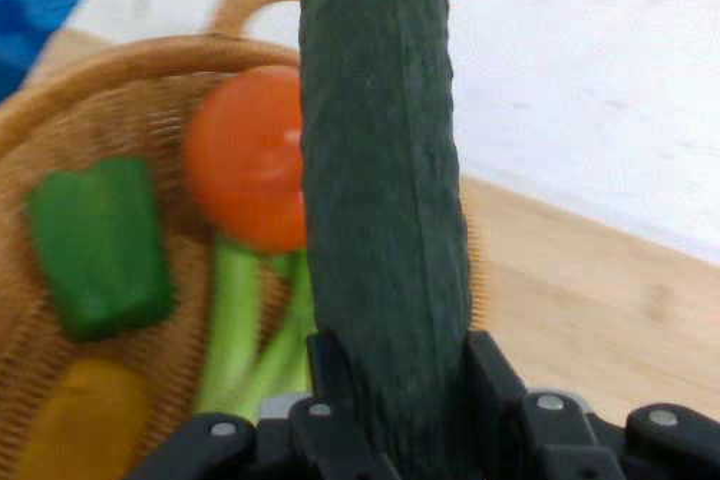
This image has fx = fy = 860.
celery pixel = (248, 325)
tomato position in the image = (248, 159)
cucumber (x, y) = (382, 198)
